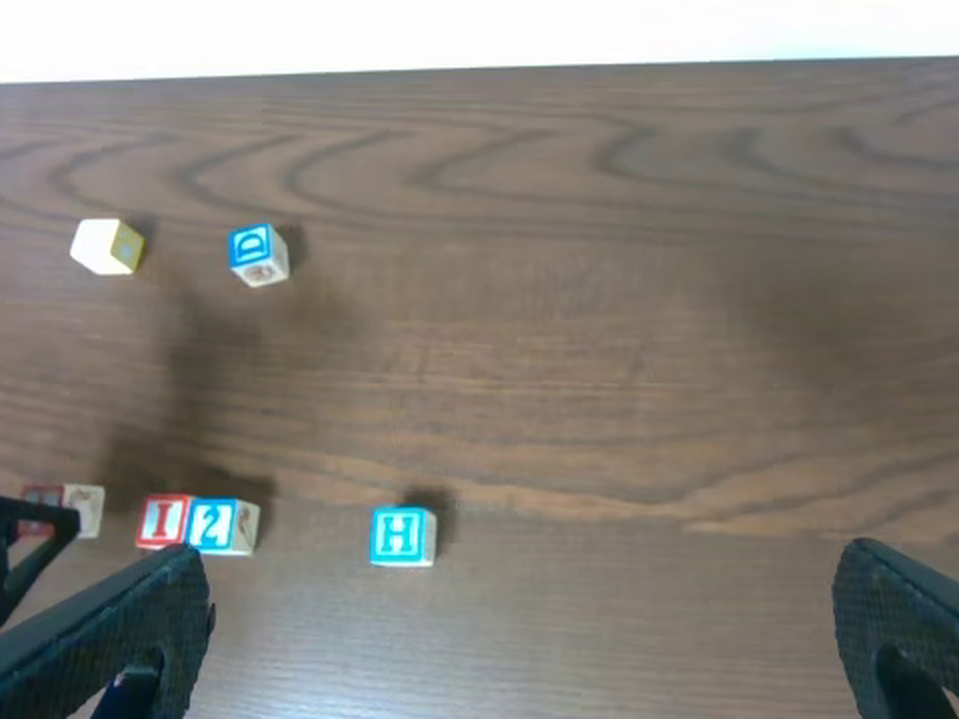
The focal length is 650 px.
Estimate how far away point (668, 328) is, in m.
0.421
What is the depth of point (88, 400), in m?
0.449
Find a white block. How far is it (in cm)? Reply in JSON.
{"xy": [106, 248], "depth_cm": 45.5}
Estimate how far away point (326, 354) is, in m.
0.441
